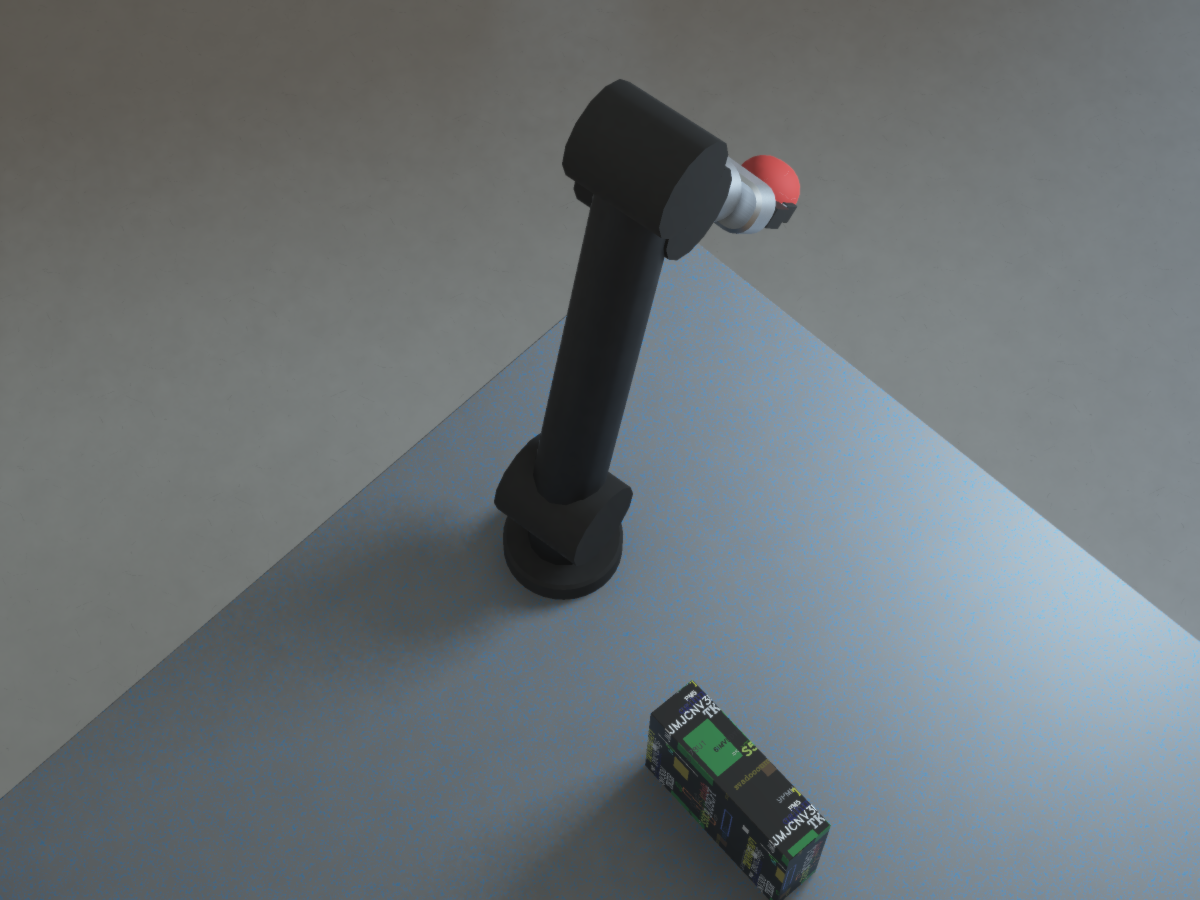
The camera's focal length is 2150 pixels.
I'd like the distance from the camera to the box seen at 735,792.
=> 225 cm
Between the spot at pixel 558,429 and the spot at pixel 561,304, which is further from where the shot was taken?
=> The spot at pixel 561,304
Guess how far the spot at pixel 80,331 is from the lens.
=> 377 cm
